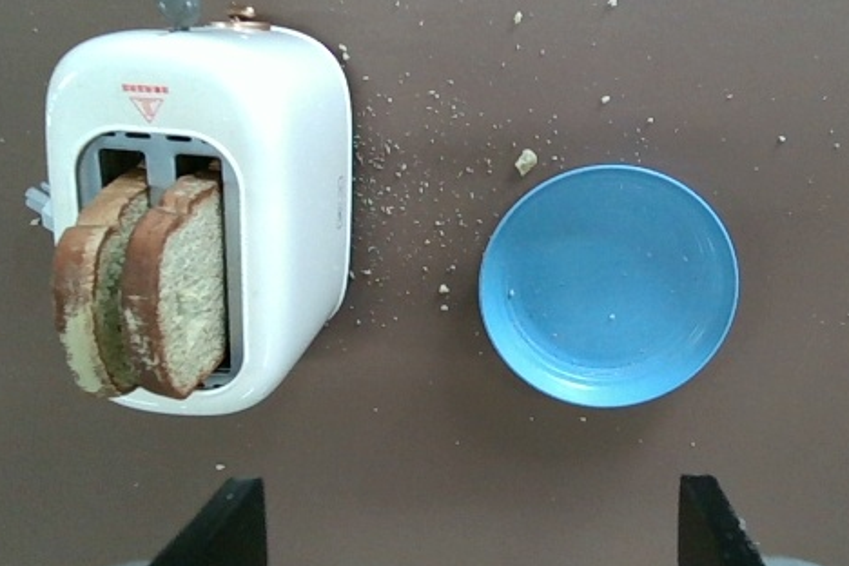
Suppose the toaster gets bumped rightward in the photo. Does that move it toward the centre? Yes.
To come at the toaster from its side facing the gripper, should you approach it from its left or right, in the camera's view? Right.
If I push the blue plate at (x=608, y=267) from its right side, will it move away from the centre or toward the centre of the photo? Toward the centre.
